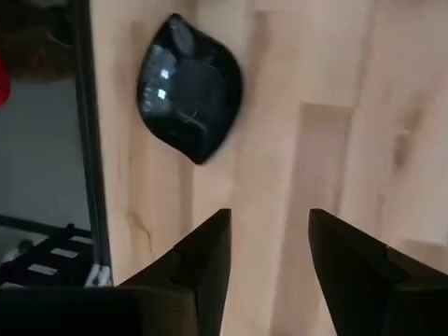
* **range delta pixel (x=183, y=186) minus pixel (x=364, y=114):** 6.4 cm
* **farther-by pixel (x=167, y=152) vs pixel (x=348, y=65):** 6.4 cm
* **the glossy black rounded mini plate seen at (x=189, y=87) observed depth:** 22.5 cm
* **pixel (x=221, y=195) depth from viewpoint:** 27.4 cm
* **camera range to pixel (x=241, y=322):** 31.1 cm
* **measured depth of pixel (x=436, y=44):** 19.2 cm
